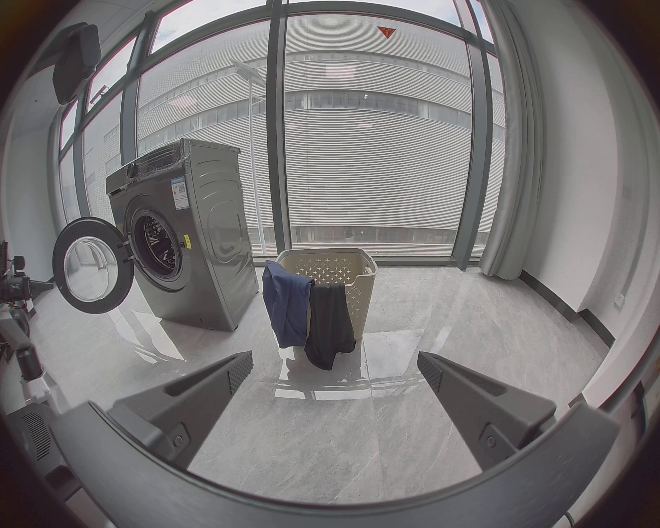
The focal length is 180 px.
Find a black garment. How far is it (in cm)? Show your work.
Pixel: (331, 336)
Edge pixels: (310, 324), (352, 328)
Span in the image = √((352 - 310)² + (328 - 324)²) = 42 px
Real span ≈ 15.3 cm
Distance = focal length × real span / span in the image = 180 × 15.3 / 42 = 65.6 cm
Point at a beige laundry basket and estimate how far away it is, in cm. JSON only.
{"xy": [351, 266], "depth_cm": 83.8}
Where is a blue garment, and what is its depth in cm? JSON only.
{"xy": [285, 290], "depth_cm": 54.1}
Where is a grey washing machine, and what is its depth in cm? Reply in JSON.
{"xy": [175, 200], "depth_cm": 47.7}
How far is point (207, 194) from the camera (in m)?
0.565
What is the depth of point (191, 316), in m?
0.730
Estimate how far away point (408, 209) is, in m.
1.286
